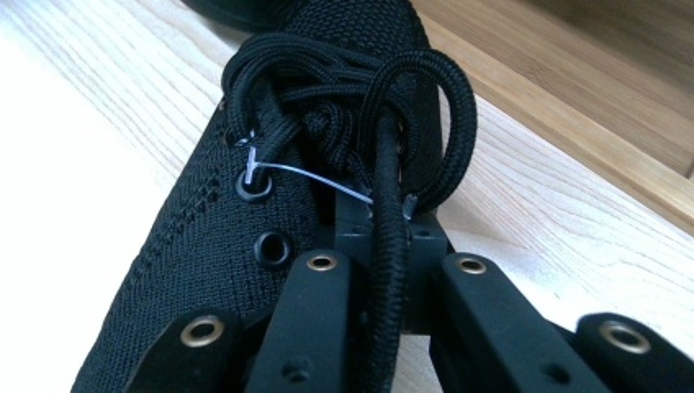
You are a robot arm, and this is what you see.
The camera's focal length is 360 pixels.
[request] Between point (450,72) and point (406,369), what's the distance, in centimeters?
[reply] They're about 11.9 centimeters apart.
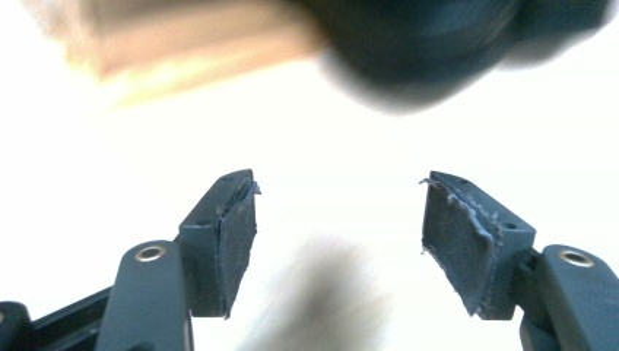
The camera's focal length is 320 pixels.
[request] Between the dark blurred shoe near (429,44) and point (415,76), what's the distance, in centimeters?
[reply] They're about 2.2 centimeters apart.
